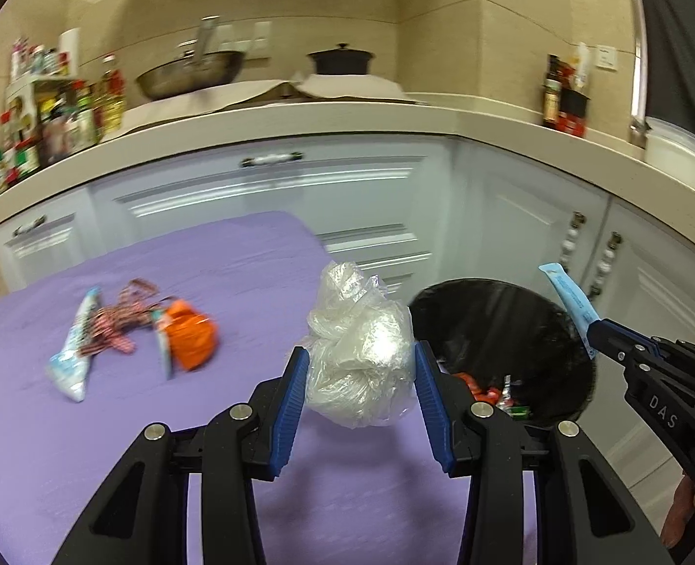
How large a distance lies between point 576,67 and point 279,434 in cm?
111.4

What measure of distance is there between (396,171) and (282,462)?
2.094 feet

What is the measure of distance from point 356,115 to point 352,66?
31.9cm

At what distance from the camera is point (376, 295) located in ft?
0.426

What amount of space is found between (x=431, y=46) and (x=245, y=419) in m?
1.071

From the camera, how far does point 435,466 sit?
0.149m

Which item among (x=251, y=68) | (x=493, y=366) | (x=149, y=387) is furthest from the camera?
(x=251, y=68)

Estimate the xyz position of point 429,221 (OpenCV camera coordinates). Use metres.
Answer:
(0.206, -0.155, 0.728)

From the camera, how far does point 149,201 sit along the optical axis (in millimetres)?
486

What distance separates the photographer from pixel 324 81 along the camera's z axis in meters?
0.614

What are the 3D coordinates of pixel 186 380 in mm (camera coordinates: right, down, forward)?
(-125, 76, 200)

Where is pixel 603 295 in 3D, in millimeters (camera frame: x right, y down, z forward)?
(402, 22, 346)

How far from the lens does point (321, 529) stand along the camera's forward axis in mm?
119

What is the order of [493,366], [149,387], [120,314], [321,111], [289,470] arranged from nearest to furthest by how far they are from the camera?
[289,470]
[149,387]
[120,314]
[493,366]
[321,111]

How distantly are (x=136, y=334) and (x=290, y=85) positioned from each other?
0.517 meters

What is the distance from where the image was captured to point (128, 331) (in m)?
0.238

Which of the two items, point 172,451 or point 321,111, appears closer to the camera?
point 172,451

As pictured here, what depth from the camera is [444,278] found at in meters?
0.814

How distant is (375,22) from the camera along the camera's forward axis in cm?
82.8

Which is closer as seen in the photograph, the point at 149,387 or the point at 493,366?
the point at 149,387

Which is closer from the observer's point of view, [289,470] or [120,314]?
[289,470]

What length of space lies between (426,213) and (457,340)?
1.186 feet

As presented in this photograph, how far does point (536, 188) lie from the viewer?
0.443 meters
